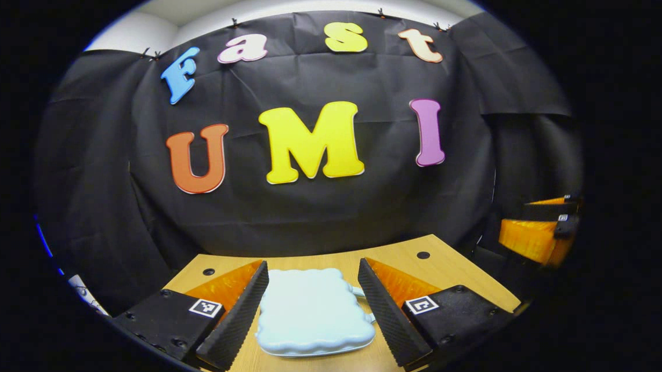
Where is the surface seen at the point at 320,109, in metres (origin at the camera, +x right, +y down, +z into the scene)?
(-0.032, -0.302, 0.599)

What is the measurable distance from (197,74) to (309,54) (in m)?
0.514

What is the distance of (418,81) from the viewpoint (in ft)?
2.019

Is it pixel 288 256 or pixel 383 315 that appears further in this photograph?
pixel 288 256

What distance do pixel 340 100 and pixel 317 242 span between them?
607 millimetres

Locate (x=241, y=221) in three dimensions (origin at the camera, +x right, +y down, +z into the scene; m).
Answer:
(-0.338, 0.156, 0.633)

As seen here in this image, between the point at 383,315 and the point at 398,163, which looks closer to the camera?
the point at 383,315

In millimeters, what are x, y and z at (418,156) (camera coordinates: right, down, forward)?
(335, -127, 648)

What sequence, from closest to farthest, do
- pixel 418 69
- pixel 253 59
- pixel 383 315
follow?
pixel 383 315
pixel 253 59
pixel 418 69

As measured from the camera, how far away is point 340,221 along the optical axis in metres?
0.666

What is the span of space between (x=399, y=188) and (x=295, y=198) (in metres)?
0.384

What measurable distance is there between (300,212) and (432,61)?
99.6 centimetres

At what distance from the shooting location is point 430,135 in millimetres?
640

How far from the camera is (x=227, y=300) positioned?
0.075 meters

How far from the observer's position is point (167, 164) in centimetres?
57.3

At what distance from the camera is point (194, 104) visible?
556 millimetres

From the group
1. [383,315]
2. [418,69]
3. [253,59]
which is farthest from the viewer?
[418,69]

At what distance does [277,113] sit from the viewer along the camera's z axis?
58.8 cm

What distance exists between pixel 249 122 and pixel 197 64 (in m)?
0.512

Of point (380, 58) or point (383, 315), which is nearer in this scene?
point (383, 315)

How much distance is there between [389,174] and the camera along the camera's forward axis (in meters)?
0.647

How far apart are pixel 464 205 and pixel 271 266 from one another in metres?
0.873

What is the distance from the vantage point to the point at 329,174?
2.056ft
